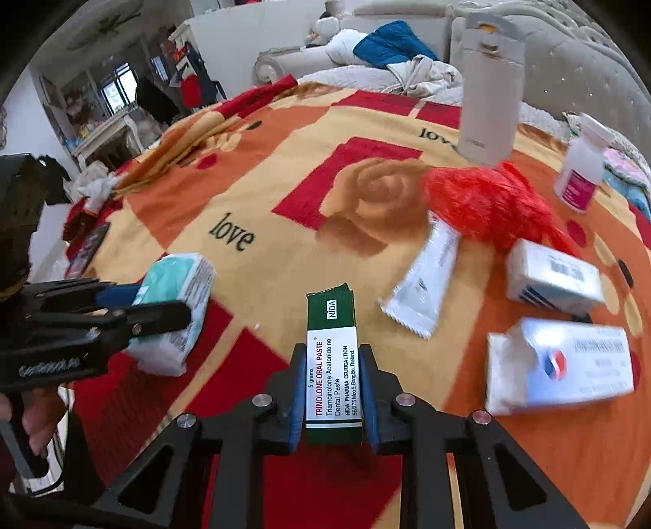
Depth estimate for the point at (245, 355), please.
(A) 2.6in
(B) 5.5in
(C) 11.8in
(B) 5.5in
What is the Euclidean distance between the point at (261, 381) and the point at (501, 249)?
(A) 3.5in
(B) 7.1in
(B) 7.1in
Say the depth of the point at (261, 381).
(A) 8.4in
(B) 5.1in
(B) 5.1in
